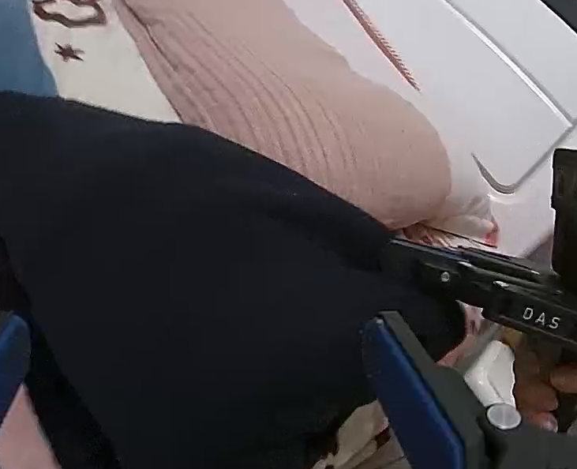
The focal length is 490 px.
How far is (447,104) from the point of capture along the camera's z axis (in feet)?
2.347

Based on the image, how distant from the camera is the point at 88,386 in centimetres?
19.9

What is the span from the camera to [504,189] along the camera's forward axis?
680mm

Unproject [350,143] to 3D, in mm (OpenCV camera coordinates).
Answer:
(60, -84, 446)

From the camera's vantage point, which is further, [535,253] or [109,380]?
[535,253]

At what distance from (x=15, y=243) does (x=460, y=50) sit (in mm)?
697

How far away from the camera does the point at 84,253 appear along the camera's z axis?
22.1cm

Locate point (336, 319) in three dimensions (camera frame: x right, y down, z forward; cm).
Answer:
(2.3, 3.9, 21.8)

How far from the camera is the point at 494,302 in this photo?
8.87 inches

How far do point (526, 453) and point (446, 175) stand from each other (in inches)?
19.25

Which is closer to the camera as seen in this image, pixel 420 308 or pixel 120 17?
pixel 420 308

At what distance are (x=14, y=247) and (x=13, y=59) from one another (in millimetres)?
250

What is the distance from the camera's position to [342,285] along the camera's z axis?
236 mm

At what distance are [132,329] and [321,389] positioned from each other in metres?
0.088

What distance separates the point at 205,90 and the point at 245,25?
0.148 meters

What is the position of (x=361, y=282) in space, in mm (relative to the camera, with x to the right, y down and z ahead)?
(37, 24, 243)

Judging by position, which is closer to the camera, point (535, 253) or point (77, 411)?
point (77, 411)

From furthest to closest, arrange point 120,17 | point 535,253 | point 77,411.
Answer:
point 535,253, point 120,17, point 77,411

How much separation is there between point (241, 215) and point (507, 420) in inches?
6.84

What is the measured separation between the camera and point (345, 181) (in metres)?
0.427

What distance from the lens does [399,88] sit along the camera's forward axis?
0.672m

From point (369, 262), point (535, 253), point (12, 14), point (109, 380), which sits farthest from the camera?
point (535, 253)

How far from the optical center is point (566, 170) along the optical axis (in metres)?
0.268
